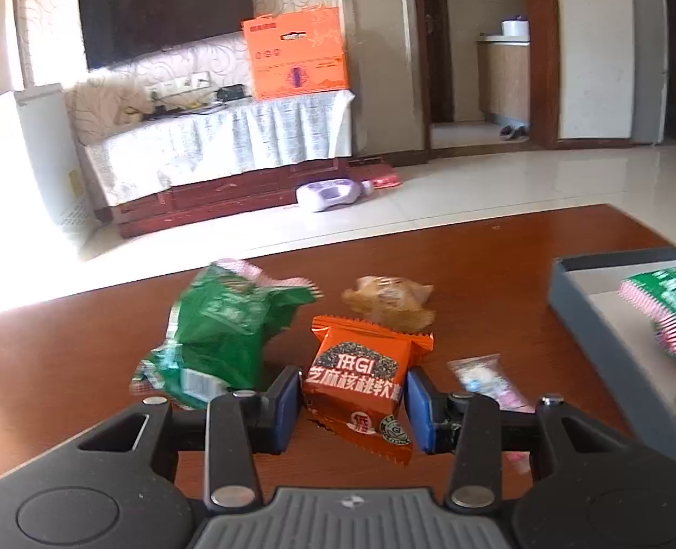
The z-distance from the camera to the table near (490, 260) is 0.401 m.
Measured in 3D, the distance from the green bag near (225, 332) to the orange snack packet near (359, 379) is 0.139 m.
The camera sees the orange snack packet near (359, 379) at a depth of 0.134 m.
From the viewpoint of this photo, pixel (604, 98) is 2.333 m away.
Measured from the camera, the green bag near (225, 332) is 0.249 m away.
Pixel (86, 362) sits 0.330 m from the camera.
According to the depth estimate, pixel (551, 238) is 0.428 m from the camera.
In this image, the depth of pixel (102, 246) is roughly 1.780 m.
